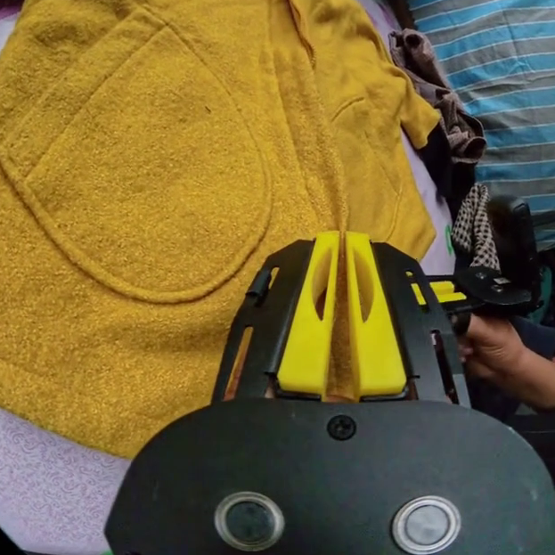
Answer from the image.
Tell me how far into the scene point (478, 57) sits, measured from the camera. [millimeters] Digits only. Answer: 534
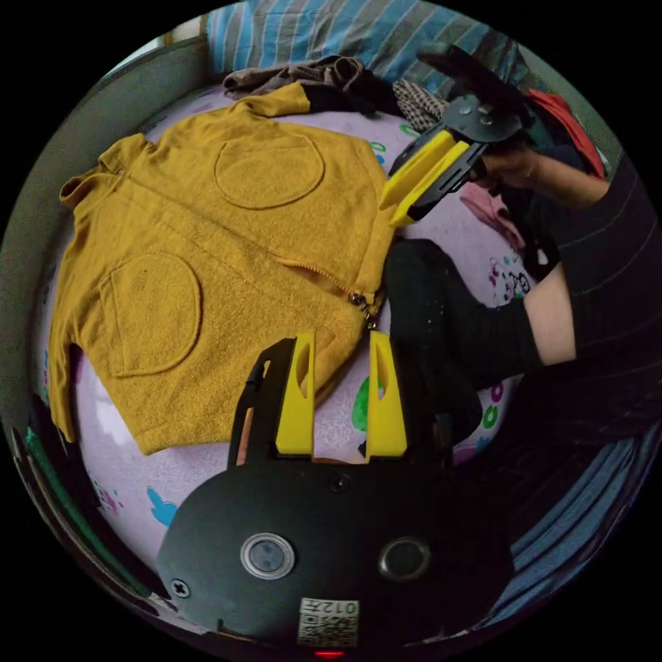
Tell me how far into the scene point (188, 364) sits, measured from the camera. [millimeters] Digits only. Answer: 214
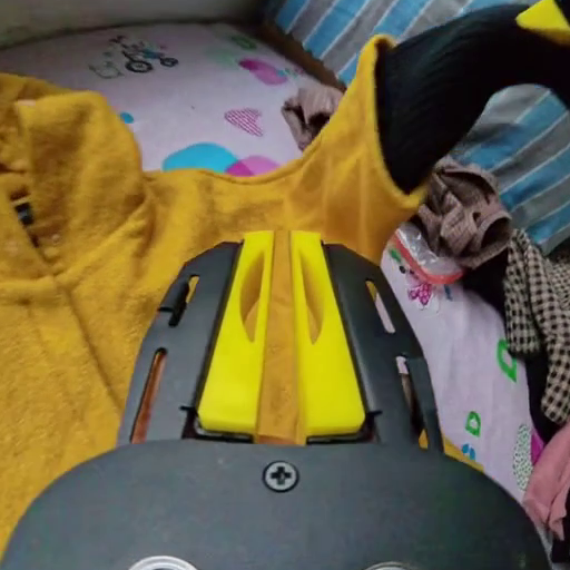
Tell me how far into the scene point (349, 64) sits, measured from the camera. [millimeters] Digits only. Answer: 791
